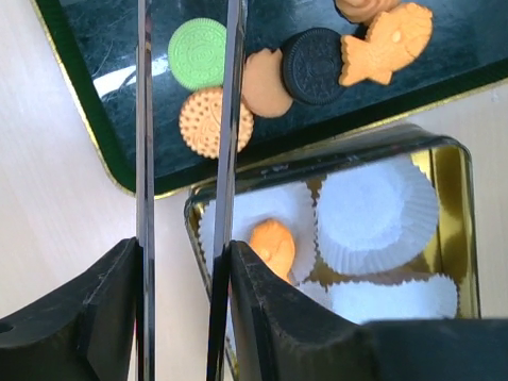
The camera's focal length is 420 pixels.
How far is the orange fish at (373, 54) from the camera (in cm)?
23.6
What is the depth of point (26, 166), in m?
0.304
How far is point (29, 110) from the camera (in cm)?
29.0
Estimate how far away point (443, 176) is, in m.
0.260
